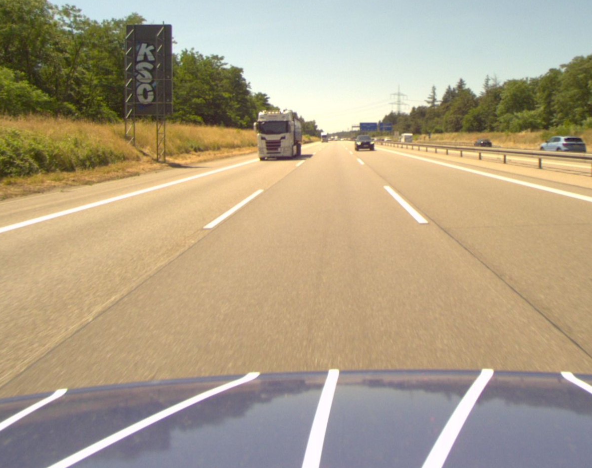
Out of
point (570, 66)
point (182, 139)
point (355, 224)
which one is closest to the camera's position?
point (355, 224)

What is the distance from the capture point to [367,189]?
1396cm

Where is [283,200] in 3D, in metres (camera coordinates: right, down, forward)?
(-0.31, -0.91, 12.19)

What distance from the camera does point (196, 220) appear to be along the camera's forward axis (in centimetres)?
980

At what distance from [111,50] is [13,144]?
33705mm

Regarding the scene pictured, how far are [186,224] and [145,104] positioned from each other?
76.3ft

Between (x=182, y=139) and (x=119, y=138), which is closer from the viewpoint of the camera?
(x=119, y=138)

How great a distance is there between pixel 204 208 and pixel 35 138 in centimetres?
1233

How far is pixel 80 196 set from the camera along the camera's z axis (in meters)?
15.2

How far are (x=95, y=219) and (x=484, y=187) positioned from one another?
404 inches

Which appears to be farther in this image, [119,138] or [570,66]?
[570,66]

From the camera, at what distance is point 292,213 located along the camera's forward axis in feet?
32.9

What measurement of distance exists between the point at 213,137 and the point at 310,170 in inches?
1050

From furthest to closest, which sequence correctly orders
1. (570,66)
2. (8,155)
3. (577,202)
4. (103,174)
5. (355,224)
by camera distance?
(570,66) > (103,174) > (8,155) > (577,202) > (355,224)

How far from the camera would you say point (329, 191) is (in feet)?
44.7

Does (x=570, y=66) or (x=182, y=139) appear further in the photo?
(x=570, y=66)

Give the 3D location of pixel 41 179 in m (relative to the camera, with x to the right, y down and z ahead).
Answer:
(-9.39, -2.15, 17.70)

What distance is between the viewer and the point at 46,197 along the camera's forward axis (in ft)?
50.3

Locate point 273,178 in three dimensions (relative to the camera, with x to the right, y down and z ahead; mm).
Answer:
(-849, -2272, 18445)

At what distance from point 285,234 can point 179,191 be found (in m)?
8.04

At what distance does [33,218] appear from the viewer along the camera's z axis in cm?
1105

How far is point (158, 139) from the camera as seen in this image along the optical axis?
33067 mm

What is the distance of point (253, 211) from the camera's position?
10671mm
